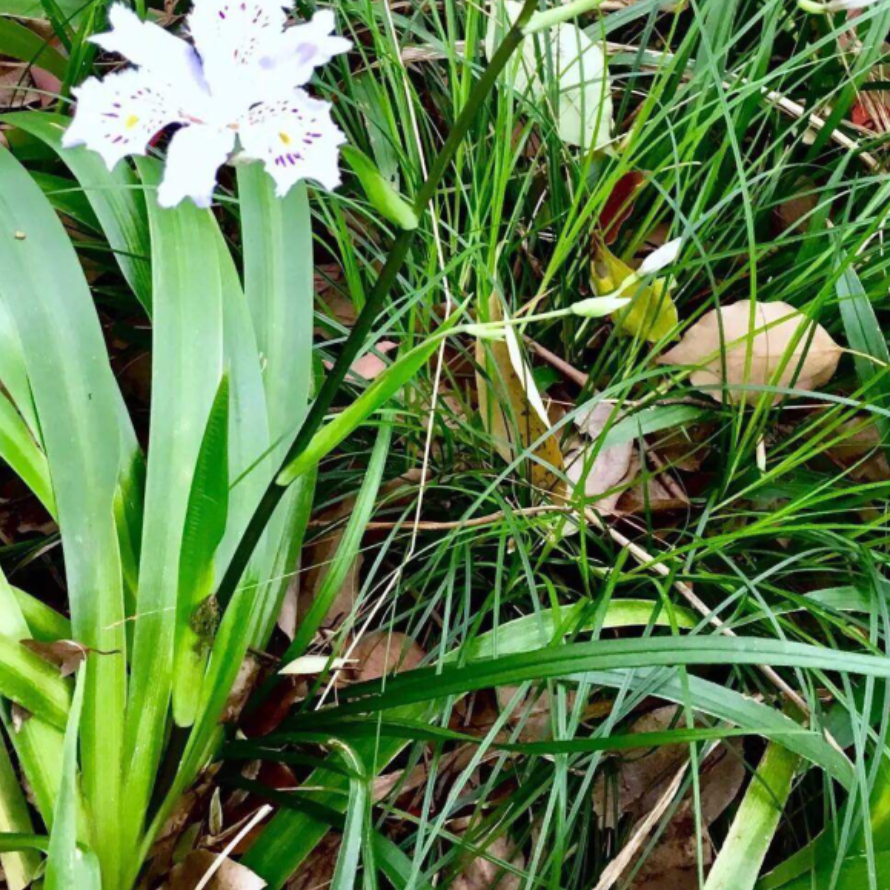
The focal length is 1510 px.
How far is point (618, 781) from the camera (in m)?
0.38
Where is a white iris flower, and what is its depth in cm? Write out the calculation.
Location: (215, 91)
Edge pixels: (74, 112), (348, 48)
Apparent size = sqrt((348 - 74)**2 + (112 - 48)**2) = 281 px
Actual size ~ 5.4 cm
Depth = focal length * actual size / apparent size = 1510 * 5.4 / 281 = 29.0 cm
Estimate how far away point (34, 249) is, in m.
0.36
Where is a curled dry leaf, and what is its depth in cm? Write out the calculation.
Location: (757, 352)
Edge pixels: (666, 352), (840, 352)
Apparent size = 840 - 666 = 174 px
Actual size ~ 4.8 cm
Depth = focal length * actual size / apparent size = 1510 * 4.8 / 174 = 41.7 cm
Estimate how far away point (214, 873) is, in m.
0.36
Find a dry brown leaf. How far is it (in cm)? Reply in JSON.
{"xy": [677, 858], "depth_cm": 38.4}
